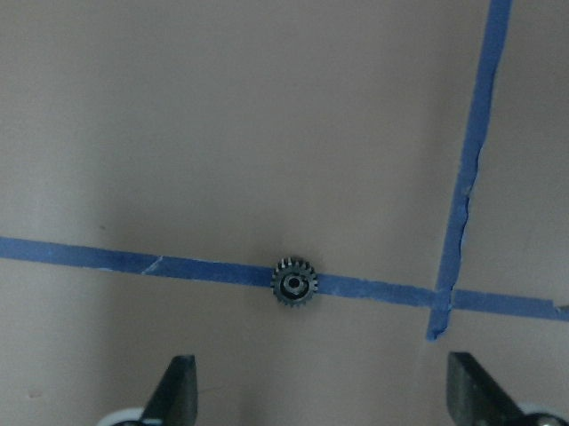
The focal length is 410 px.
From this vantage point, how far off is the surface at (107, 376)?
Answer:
The distance between the camera and the surface at (107, 376) comes out to 203 mm.
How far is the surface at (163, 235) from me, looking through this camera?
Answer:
The picture puts the surface at (163, 235) at a depth of 193 mm.
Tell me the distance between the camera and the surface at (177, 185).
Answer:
The camera is separated from the surface at (177, 185) by 189 mm.
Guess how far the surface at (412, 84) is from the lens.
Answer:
From the viewpoint of this photo, the surface at (412, 84) is 185 mm away.
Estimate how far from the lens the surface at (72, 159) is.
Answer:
Looking through the camera, the surface at (72, 159) is about 186 mm away.
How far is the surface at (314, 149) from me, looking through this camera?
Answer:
The distance between the camera and the surface at (314, 149) comes out to 188 mm.
